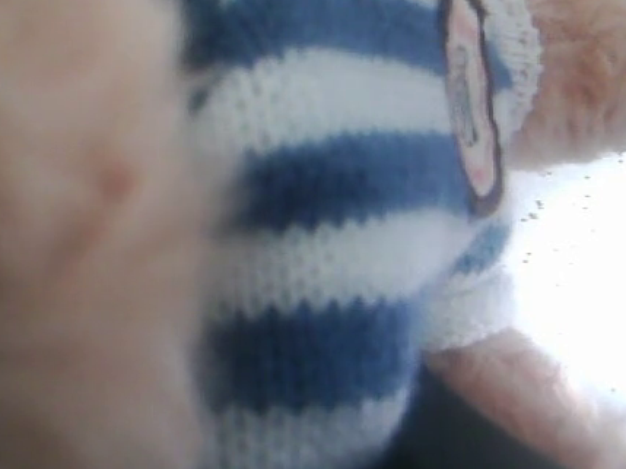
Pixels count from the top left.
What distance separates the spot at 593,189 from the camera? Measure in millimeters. 424 millimeters
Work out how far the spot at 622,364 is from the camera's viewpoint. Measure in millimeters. 434 millimeters
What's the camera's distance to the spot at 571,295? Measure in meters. 0.402 meters
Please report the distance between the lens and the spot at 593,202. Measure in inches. 16.6 inches
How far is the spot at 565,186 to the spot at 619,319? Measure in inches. 3.5 inches
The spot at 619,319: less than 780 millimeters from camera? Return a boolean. true
